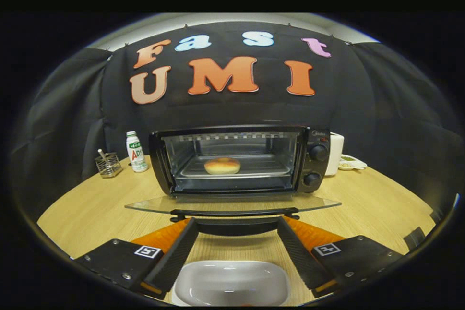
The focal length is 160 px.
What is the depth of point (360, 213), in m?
0.257
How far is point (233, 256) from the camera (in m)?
0.203
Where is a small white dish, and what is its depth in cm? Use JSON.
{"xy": [352, 162], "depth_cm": 54.1}
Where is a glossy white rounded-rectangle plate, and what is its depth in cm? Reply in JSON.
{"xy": [233, 282], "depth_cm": 14.6}
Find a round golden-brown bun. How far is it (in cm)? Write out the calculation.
Position in the image: (221, 166)
Endpoints: (204, 167), (240, 165)
Size in pixels = √((240 − 204)² + (167 − 165)²) = 36 px
Actual size ≈ 7.8 cm
Depth = focal length × actual size ÷ size in pixels = 160 × 7.8 ÷ 36 = 34.7 cm
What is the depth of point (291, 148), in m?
0.316
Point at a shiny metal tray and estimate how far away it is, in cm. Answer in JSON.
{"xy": [272, 168], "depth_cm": 36.2}
